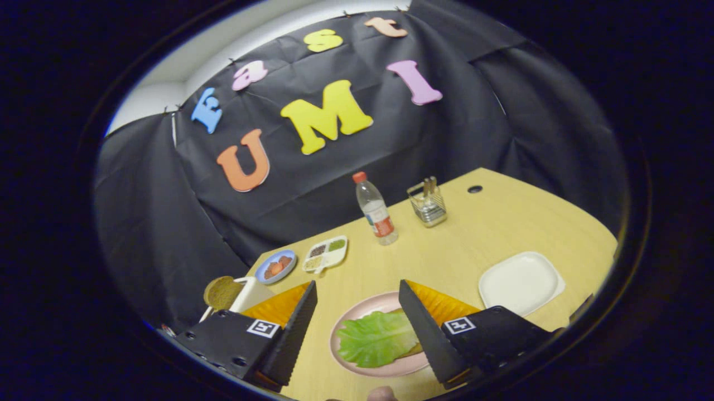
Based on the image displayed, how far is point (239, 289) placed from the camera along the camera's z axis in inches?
9.33

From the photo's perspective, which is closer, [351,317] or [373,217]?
[351,317]

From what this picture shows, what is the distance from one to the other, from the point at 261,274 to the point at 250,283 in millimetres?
365

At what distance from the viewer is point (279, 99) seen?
66.8 cm

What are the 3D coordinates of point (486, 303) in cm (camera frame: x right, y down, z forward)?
(19.1, 17.8, 18.0)

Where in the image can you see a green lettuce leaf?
(377, 337)

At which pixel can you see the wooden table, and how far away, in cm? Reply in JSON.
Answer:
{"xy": [445, 250], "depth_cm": 36.5}

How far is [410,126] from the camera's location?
28.79 inches

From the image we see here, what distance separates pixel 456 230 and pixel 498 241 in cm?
12.9

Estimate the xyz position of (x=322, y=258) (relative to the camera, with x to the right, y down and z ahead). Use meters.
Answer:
(-0.124, 0.198, 0.520)

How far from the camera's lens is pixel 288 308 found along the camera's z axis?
0.288ft

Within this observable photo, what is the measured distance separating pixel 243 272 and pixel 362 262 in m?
0.829

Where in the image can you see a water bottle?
(376, 210)

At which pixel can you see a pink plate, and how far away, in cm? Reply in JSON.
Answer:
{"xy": [369, 305], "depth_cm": 28.6}

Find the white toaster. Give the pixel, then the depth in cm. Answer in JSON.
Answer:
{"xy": [250, 292], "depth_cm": 22.8}

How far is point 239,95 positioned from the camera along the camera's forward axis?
2.033 feet

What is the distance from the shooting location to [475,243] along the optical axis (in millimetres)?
338

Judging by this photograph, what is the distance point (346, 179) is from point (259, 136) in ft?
1.679

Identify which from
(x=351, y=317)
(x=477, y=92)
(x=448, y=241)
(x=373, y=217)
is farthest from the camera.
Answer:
(x=477, y=92)

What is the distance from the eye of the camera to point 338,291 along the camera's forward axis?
373 millimetres

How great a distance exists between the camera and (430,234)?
45.2 cm

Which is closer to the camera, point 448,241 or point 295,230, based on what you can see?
point 448,241

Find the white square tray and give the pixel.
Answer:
[520, 282]
